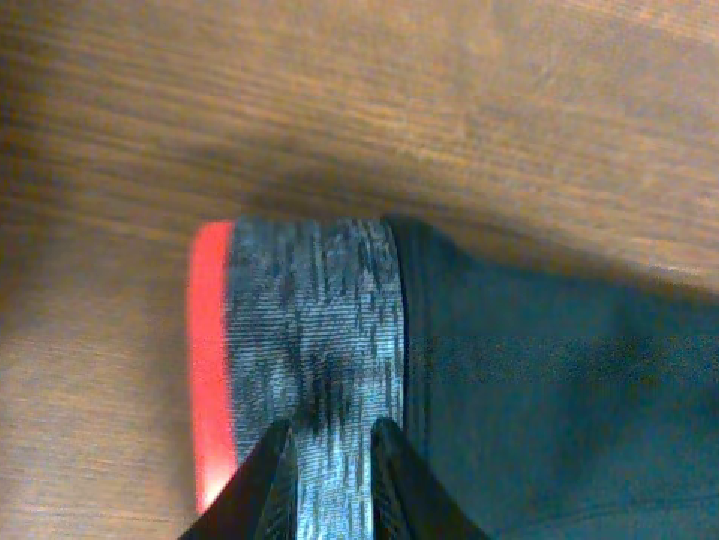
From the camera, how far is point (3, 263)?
130 millimetres

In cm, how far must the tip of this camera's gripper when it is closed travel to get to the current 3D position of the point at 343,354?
3.3

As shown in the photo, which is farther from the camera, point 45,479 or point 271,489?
point 45,479

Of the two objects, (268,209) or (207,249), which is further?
(268,209)

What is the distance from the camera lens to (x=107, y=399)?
133 millimetres

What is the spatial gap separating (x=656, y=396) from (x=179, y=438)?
0.154 metres

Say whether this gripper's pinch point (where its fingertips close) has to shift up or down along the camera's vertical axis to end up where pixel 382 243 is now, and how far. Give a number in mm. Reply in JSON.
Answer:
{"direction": "up", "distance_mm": 41}

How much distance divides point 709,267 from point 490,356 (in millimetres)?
94

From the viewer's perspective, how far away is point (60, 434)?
0.427ft

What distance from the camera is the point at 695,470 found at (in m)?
0.168

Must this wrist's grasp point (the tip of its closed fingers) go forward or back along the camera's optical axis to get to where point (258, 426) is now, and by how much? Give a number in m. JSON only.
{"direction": "forward", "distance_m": 0.025}

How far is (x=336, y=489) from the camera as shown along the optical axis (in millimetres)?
123

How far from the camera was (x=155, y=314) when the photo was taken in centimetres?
13.8

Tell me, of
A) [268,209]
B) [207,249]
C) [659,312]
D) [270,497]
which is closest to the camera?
[270,497]

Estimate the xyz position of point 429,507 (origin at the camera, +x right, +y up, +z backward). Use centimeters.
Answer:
(0.9, -3.0, -6.1)

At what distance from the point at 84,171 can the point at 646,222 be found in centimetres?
18.4

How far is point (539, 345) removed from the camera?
15.5 centimetres

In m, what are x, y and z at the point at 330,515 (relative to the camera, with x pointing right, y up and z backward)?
(-0.007, -0.062, -0.122)

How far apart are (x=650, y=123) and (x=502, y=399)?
113 mm

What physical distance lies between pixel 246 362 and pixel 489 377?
0.244 feet

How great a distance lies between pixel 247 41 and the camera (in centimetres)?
14.8

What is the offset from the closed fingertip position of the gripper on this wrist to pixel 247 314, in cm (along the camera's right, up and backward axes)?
(-2.3, 2.3, -2.6)

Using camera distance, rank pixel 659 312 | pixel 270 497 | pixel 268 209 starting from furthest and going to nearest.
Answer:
pixel 659 312
pixel 268 209
pixel 270 497

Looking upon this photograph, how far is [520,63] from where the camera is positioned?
0.168 meters

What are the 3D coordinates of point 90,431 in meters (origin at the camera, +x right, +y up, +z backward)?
(-0.075, -0.045, -0.132)

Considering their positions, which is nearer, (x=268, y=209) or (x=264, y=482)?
(x=264, y=482)

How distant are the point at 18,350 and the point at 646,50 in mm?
228
